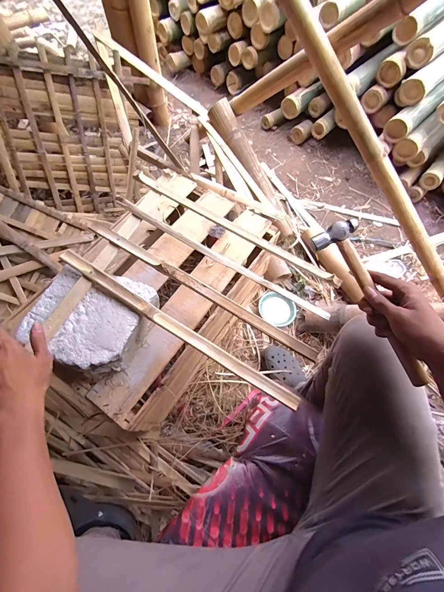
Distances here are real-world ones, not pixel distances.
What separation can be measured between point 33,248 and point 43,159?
361mm

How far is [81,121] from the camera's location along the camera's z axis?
3.144 ft

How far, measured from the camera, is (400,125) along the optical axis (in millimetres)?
987

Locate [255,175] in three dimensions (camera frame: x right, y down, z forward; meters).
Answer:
(0.123, -0.441, 1.007)

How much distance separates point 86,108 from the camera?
3.101 ft

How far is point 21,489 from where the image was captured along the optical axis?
305 mm

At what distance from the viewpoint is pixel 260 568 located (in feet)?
1.292

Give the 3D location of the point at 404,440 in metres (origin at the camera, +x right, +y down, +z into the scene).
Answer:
(0.275, 0.218, 0.414)

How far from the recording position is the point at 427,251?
783 millimetres

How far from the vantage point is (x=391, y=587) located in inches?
8.35

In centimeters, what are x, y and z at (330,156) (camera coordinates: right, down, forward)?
(53.1, -68.1, 134.2)

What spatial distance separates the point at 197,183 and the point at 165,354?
49.2 cm

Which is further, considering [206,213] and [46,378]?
[206,213]

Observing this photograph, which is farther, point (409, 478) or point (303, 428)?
point (303, 428)

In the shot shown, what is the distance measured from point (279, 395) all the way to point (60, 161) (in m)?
1.097

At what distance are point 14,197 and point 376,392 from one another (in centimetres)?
115.6

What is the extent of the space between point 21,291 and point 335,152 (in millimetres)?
1455

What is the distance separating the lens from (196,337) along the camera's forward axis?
1.666ft

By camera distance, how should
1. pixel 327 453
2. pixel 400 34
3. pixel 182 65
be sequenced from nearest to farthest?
pixel 327 453, pixel 400 34, pixel 182 65

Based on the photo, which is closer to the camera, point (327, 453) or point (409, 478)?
point (409, 478)

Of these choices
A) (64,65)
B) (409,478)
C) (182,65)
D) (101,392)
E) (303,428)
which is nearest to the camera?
(409,478)

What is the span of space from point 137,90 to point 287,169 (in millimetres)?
758

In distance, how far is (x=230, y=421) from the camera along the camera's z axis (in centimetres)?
81.4
